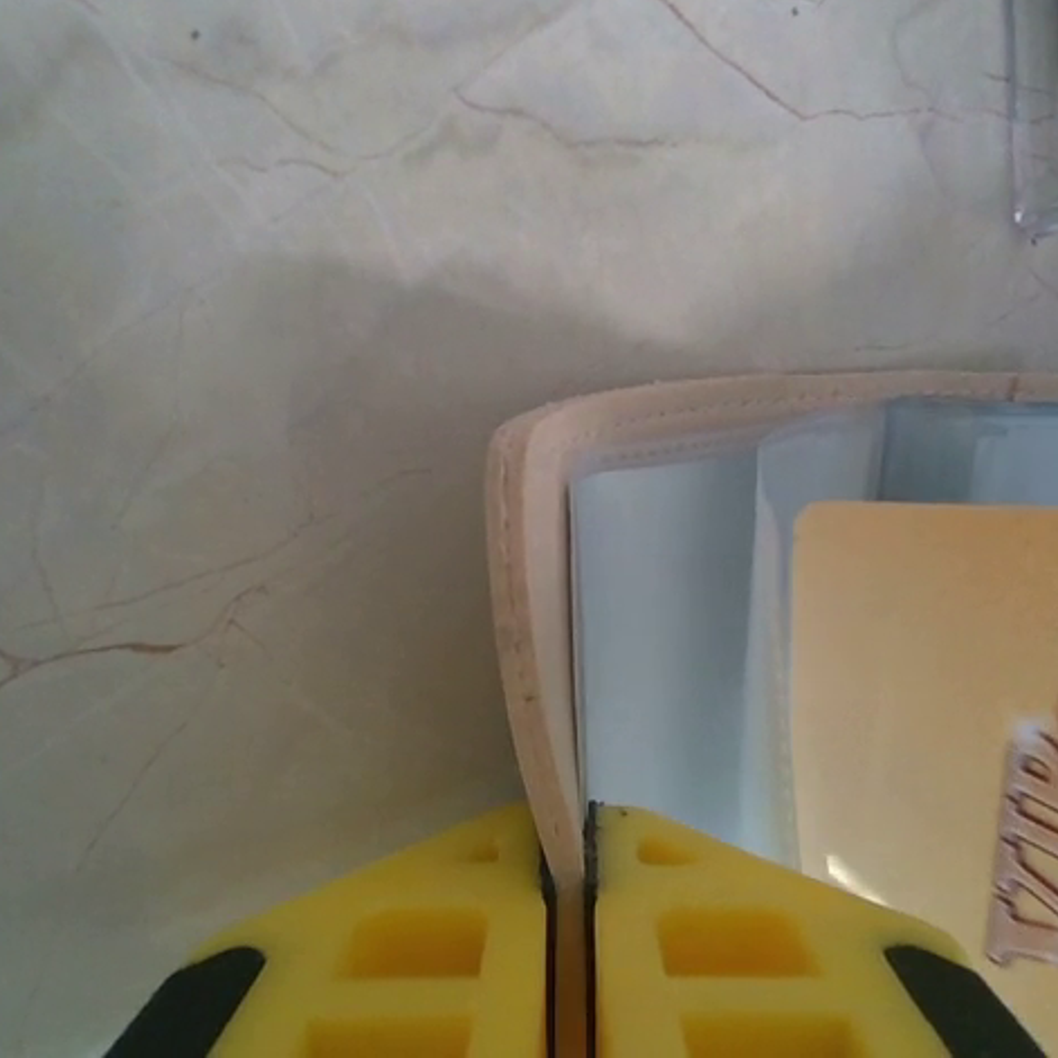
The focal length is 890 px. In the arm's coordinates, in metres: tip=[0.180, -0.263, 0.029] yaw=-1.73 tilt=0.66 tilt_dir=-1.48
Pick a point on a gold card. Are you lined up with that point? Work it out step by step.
Gold card: pixel (1043, 697)
Spot straight below the gripper: (501, 794)
Error right in the picture ≈ 0.039 m
Error up in the picture ≈ 0.017 m
Picture right, in the arm's axes = (cos(yaw), sin(yaw)) = (cos(-1.73), sin(-1.73)) = (-0.159, -0.987)
Picture up, in the arm's axes = (-sin(yaw), cos(yaw)) = (0.987, -0.159)
Move = error right × picture right + error up × picture up = 0.039 × (-0.159, -0.987) + 0.017 × (0.987, -0.159) = (0.011, -0.041) m
Target = tip + move = (0.180, -0.263) + (0.011, -0.041) = (0.191, -0.304) m
Distance to move = √(0.011² + (-0.041)²) = 0.042 m
Lined up (within 0.02 m)? 0.042 ≥ 0.02, so no
